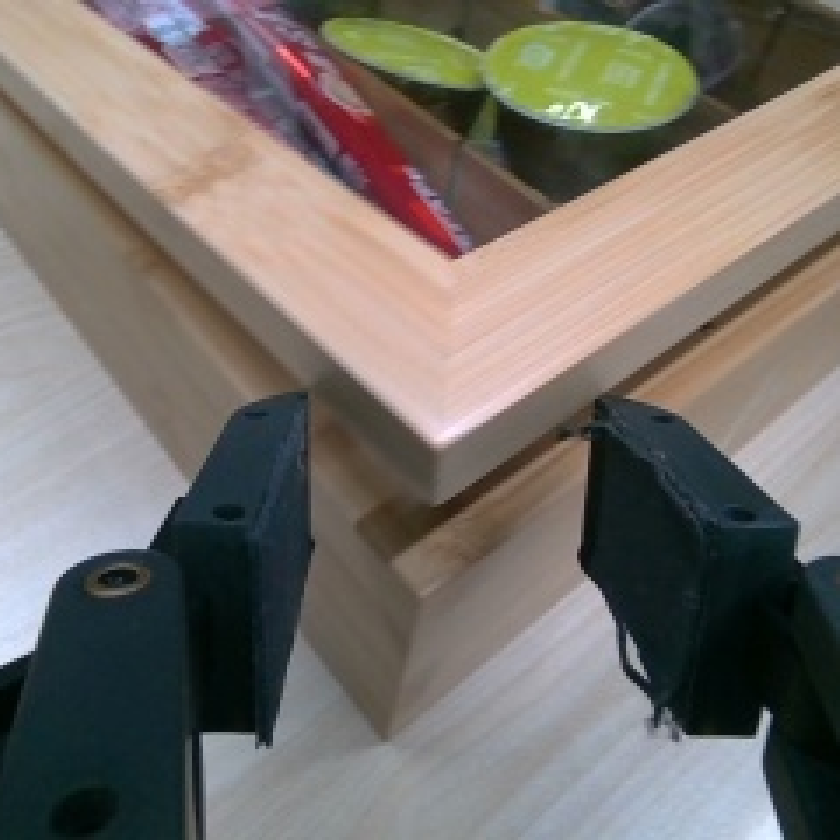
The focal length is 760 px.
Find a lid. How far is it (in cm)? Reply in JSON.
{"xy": [593, 78], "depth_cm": 18.5}
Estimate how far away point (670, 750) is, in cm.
16.9
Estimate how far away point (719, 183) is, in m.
0.118
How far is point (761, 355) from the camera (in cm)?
15.1
